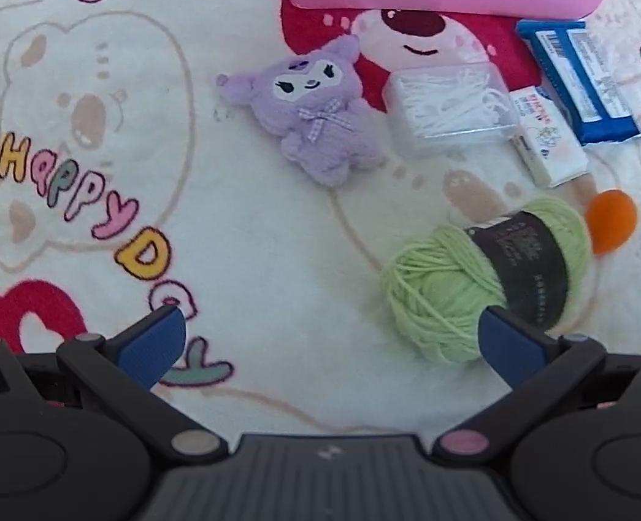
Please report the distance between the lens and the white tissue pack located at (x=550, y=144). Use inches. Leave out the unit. 11.7
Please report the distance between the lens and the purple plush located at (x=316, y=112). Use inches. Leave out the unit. 11.1
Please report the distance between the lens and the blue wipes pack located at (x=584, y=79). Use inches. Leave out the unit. 12.3
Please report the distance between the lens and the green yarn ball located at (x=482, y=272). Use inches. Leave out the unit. 8.6
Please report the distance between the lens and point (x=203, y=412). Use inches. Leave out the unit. 10.3
